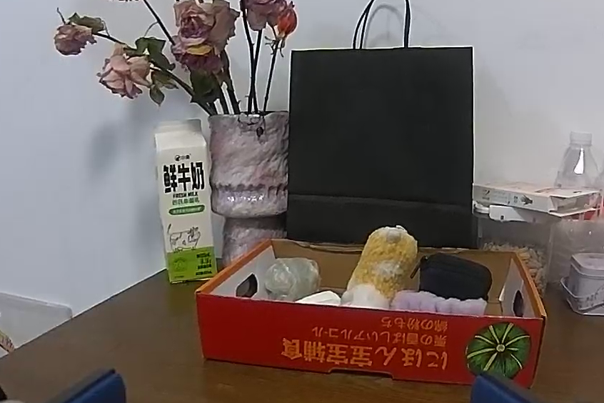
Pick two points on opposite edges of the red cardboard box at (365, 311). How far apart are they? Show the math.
True size ≈ 32.3 cm
Endpoints: (196, 302), (544, 321)
Size in pixels = √((544 − 196)² + (321 − 302)²) = 349 px
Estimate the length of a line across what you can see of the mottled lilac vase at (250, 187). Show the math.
True size ≈ 10.8 cm
Endpoints: (212, 187), (287, 187)
Size in pixels = 287 − 212 = 75 px
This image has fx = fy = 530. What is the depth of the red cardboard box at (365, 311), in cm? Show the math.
Distance from the camera = focal length × true size / size in pixels = 530 × 32.3 / 349 = 49.1 cm
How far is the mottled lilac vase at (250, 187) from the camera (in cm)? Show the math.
Distance from the camera = focal length × true size / size in pixels = 530 × 10.8 / 75 = 76.3 cm
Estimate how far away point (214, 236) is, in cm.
83.4
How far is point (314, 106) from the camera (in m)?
0.701
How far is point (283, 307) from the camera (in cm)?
48.4
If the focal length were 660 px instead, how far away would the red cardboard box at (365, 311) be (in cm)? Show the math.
Distance from the camera = focal length × true size / size in pixels = 660 × 32.3 / 349 = 61.1 cm
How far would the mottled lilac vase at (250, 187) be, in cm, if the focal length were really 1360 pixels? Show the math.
Distance from the camera = focal length × true size / size in pixels = 1360 × 10.8 / 75 = 195.8 cm
